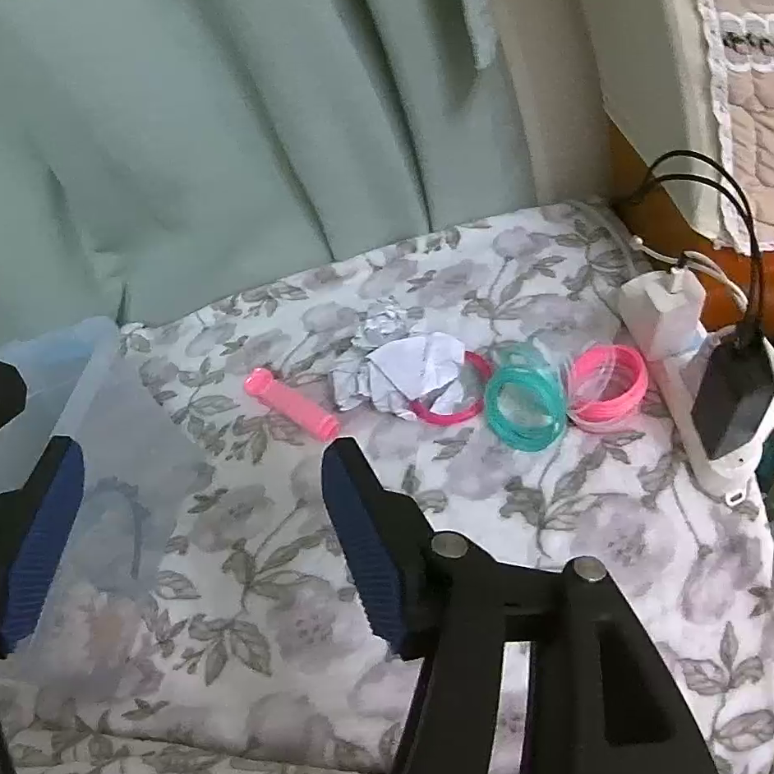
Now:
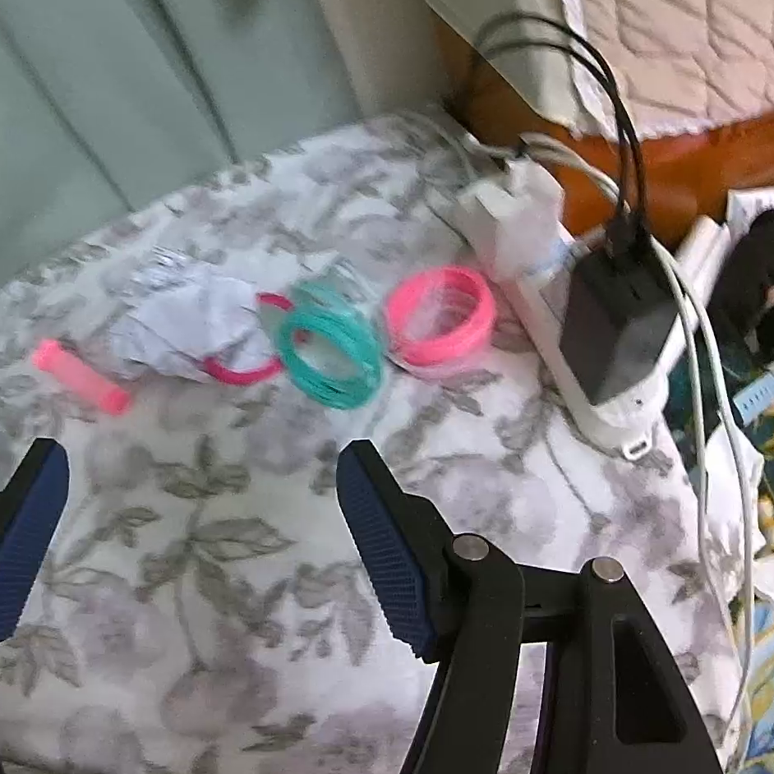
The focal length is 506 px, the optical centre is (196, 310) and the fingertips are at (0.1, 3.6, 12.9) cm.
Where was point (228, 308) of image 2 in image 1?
[441, 360]
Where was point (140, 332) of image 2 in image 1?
[372, 372]
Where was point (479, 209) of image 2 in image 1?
[647, 303]
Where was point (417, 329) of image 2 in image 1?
[586, 392]
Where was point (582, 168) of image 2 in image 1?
[723, 280]
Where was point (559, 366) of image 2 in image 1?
[688, 429]
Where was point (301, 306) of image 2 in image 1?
[507, 365]
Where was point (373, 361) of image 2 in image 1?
[557, 415]
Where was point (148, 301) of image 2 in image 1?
[382, 346]
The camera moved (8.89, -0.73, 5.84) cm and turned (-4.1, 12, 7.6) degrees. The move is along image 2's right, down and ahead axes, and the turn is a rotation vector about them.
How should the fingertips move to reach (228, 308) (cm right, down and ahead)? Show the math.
Match in image 1: (441, 360)
Lens distortion: too large to triangulate
Depth ≈ 31.9 cm
Right of the camera = (x − centre x) × depth / focal length = (228 − 196) × 31.9 / 506 = 2.0 cm
Down from the camera = (y − centre y) × depth / focal length = (308 − 310) × 31.9 / 506 = -0.1 cm
Offset = (right, down, depth) − fingertips = (2.0, -0.1, 31.9) − (0.1, 3.6, 12.9) = (1.9, -3.7, 19.0) cm
Would the fingertips close on that exact spot? no
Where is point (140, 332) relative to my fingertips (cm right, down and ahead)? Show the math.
Match in image 1: (372, 372)
Lens distortion: too large to triangulate
Depth ≈ 31.1 cm
Right of the camera = (x − centre x) × depth / focal length = (140 − 196) × 31.1 / 506 = -3.4 cm
Down from the camera = (y − centre y) × depth / focal length = (332 − 310) × 31.1 / 506 = 1.4 cm
Offset = (right, down, depth) − fingertips = (-3.4, 1.4, 31.1) − (0.1, 3.6, 12.9) = (-3.5, -2.2, 18.2) cm
Would the fingertips close on that exact spot? no
